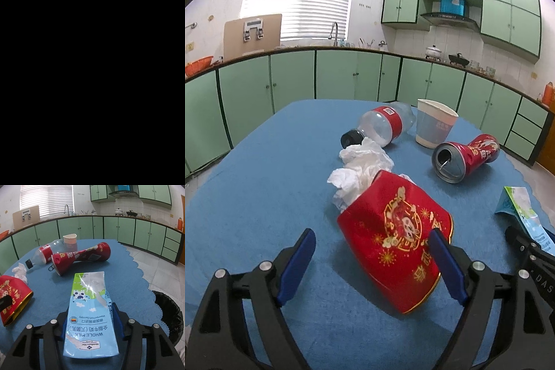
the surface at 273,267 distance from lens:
6.8 centimetres
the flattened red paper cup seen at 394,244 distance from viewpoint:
10.3 centimetres
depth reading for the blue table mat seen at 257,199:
17.2 centimetres
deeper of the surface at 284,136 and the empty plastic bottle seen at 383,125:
The surface at 284,136
